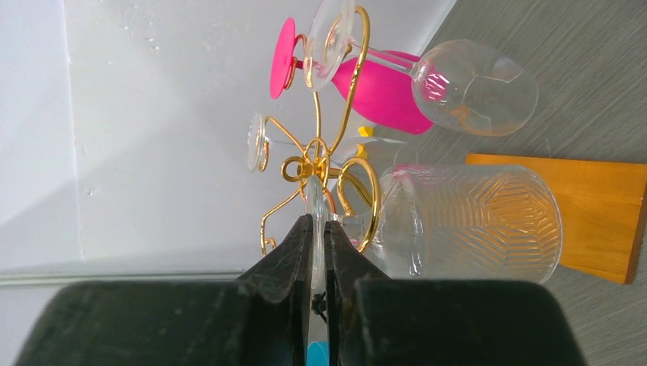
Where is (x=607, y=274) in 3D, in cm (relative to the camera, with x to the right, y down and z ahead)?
(28.8, 9.2, 33.3)

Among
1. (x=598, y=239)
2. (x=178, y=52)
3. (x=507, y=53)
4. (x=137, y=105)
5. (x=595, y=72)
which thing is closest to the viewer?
(x=598, y=239)

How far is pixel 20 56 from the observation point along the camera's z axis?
502mm

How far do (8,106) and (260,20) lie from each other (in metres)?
0.451

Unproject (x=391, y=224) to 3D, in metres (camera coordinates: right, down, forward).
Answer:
(0.031, 0.019, 0.155)

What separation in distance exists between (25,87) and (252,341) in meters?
0.721

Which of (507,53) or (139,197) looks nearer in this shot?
(507,53)

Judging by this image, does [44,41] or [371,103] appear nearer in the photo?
[371,103]

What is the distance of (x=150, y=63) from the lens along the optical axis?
556mm

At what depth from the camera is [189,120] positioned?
656 millimetres

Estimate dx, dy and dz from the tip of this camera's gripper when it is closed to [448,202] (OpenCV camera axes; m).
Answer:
(0.060, -0.008, 0.004)

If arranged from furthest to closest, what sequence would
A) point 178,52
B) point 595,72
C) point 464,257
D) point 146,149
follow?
point 146,149 → point 178,52 → point 595,72 → point 464,257

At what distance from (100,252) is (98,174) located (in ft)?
1.006

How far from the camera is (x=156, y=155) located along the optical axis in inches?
27.52

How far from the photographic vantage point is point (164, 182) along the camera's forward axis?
0.759 meters

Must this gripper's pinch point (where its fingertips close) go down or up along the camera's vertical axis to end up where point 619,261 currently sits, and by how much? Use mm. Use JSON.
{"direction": "down", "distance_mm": 60}

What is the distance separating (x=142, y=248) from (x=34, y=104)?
47.6 centimetres

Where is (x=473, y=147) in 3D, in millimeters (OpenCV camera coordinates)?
(232, -57, 514)

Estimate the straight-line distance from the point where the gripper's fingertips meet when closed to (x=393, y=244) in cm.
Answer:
3.6

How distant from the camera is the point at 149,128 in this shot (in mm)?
648

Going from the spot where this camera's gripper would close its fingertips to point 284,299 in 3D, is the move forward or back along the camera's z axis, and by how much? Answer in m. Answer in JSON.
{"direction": "back", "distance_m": 0.106}

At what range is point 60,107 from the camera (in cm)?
57.4

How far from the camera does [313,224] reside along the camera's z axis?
128 mm

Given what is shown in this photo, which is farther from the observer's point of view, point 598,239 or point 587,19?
point 587,19

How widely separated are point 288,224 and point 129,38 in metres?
0.633

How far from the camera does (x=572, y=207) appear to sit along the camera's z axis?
36.6 centimetres

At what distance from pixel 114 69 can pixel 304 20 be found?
0.330 m
